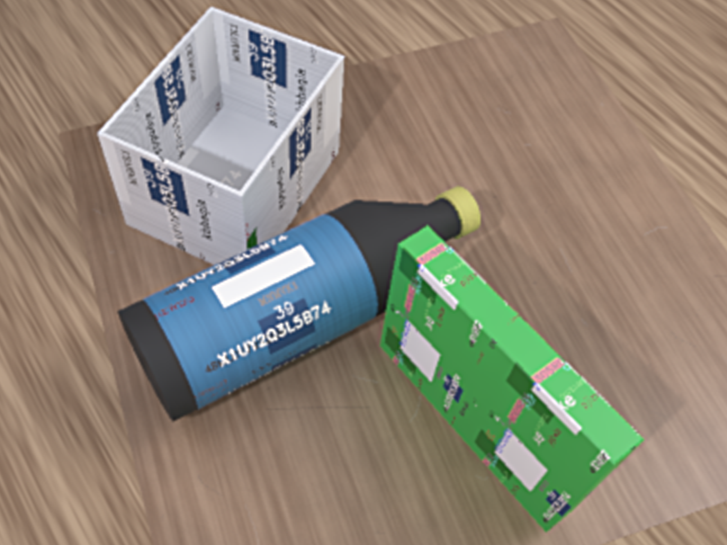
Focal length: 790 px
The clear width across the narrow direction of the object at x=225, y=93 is 9.2 centimeters.
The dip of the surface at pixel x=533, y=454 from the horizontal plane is 90°.
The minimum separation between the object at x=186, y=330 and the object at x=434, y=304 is 0.4 centimeters.
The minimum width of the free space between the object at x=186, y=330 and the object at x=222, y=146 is 0.6 centimeters.
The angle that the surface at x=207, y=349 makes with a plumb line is 50°.
